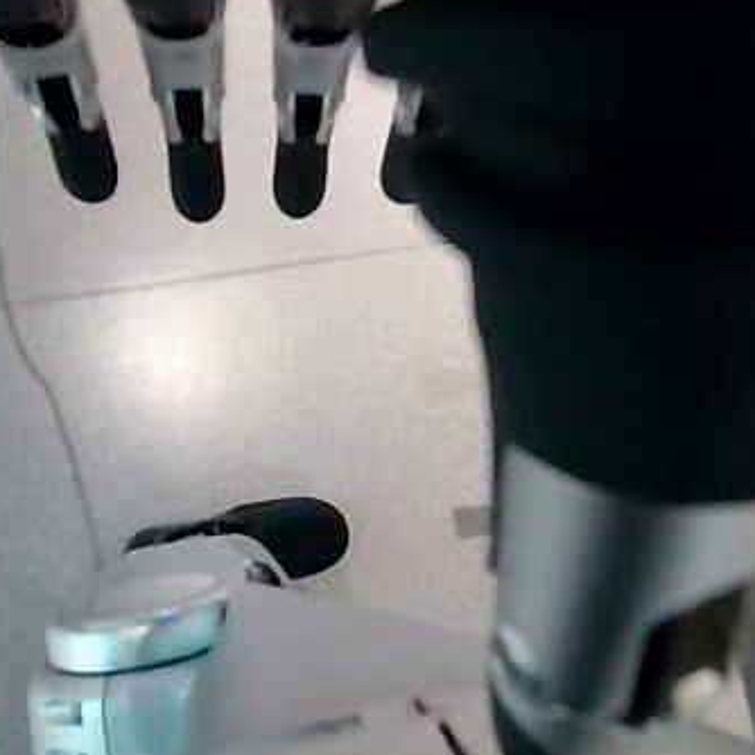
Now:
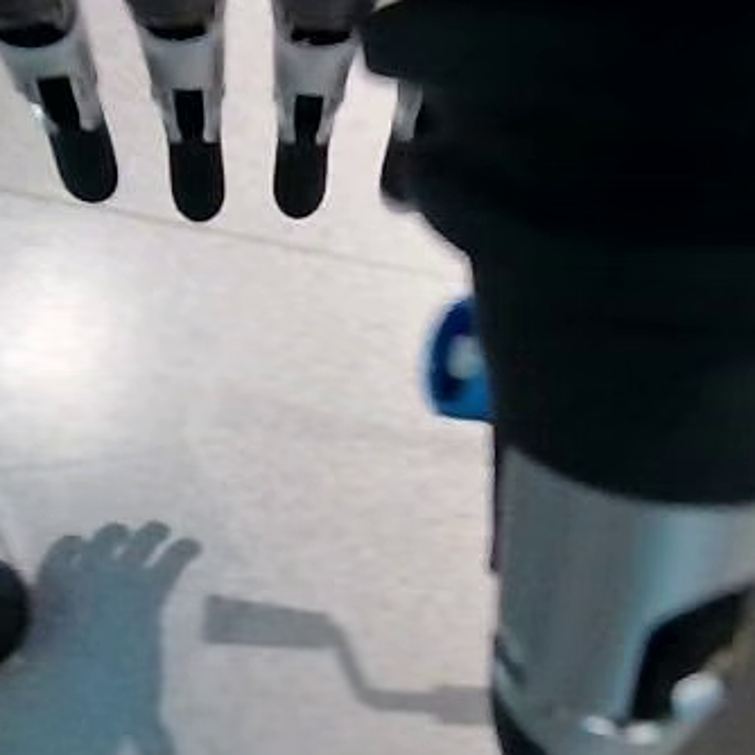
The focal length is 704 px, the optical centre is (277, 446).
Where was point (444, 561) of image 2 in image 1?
hidden
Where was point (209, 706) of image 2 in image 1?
[485, 580]
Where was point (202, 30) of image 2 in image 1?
on the gripper
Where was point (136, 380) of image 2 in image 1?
[371, 390]
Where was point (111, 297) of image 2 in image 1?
[338, 342]
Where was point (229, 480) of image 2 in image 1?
[450, 436]
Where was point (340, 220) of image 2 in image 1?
hidden
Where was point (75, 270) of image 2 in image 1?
[311, 332]
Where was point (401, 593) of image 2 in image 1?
hidden
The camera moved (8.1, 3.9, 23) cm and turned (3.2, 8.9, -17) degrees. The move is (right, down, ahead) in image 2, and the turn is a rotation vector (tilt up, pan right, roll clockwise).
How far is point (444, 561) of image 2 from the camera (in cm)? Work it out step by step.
Same point in image 1: hidden, so can't triangulate
Depth ~ 47.9 cm
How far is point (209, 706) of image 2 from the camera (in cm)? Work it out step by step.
Same point in image 1: (485, 580)
Lens distortion: small
Corrected for the turn = (485, 580) rotated by (-3.2, -8.9, 17) degrees = (321, 655)
Disparity in x = 321 - 209 = 112 px
Pixels from centre = 321 - 277 = 44 px
Depth = (focal length * move right - pixels from centre * move ahead) / disparity = (704 * 8.1 - 44 * 23) / 112 = (5702.4 - 1012) / 112 = 4690.4 / 112 = 41.9 cm
